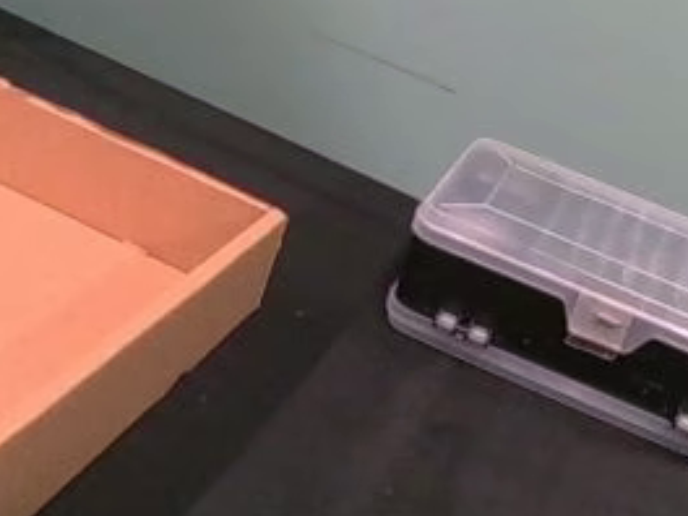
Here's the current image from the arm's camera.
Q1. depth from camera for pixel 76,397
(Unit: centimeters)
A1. Roughly 26.1 cm from the viewpoint.

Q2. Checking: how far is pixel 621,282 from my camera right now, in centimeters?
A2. 35.4 cm or so.

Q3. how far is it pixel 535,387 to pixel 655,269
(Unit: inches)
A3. Close to 2.4 in.

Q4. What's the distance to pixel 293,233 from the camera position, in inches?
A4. Close to 16.6 in.

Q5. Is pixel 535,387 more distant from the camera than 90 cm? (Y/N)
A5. N

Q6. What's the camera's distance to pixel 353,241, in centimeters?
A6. The camera is 42.9 cm from pixel 353,241.

